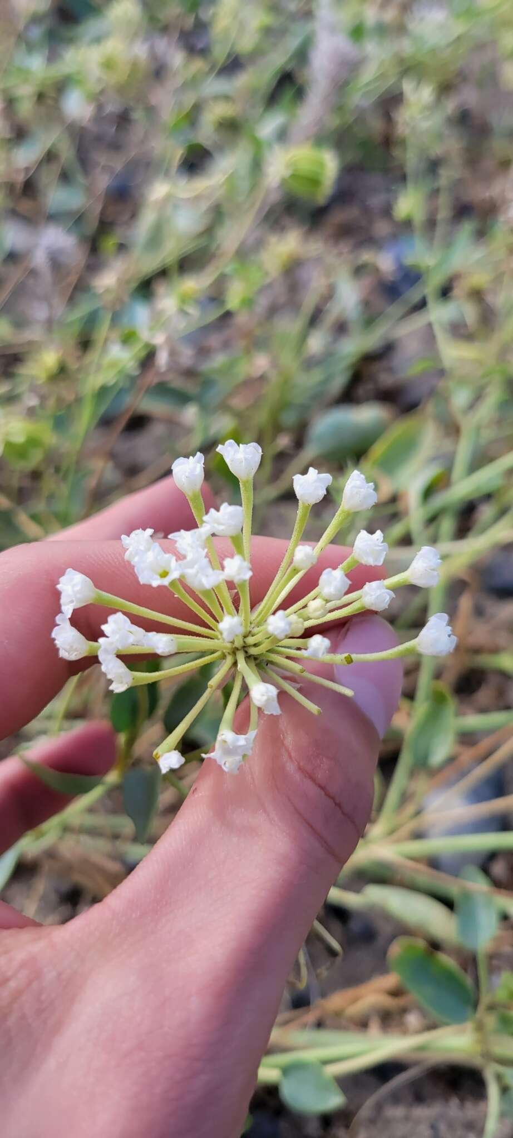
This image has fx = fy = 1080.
Q1. For this photo, is the green seed pod located at <306, 171> or the yellow-green stem located at <285, 563> closer to the camera?
A1. The yellow-green stem.

Q2. What's the z-distance of the spot at pixel <286, 784> from the camera (millimetres)?
A2. Approximately 187 mm.

Q3. Looking at this photo, what's the depth of the spot at pixel <354, 757> (millimetres)?
A3. Approximately 193 mm.

Q4. Find the distance between the spot at pixel <151, 244> and the camera. [millimetres]
A4. Approximately 361 mm.

Q5. Guess how far the spot at pixel <248, 819> is from the lens. [millimetres]
A5. Approximately 184 mm.

